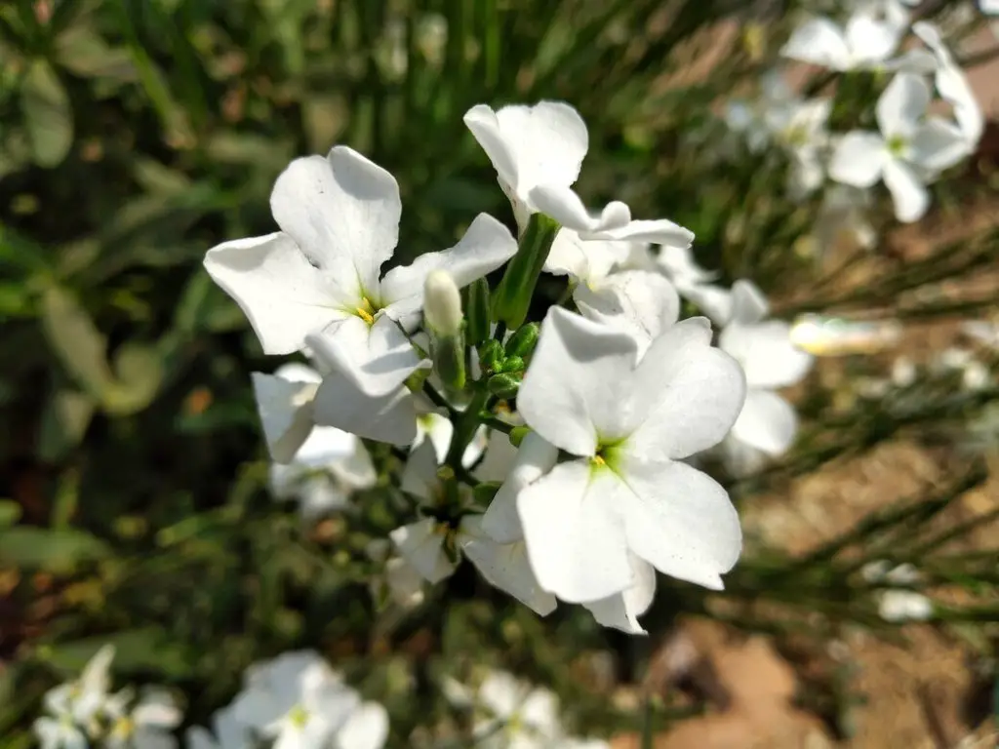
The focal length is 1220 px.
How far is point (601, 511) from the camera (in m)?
0.10
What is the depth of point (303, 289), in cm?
10.8
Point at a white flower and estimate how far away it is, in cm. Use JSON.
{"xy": [342, 268], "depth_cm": 10.9}
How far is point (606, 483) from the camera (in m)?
0.10
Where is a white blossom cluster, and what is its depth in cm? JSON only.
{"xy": [504, 381], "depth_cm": 10.5}
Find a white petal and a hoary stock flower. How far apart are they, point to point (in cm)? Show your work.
White petal: at (340, 216), depth ≈ 10.8 cm
Hoary stock flower: at (626, 457), depth ≈ 10.4 cm
Offset across the image ≈ 3.3 cm
Depth offset = 10.8 − 10.4 = 0.4 cm
Total distance = √(offset across the image² + depth offset²) = √(3.3² + 0.4²) = 3.3 cm
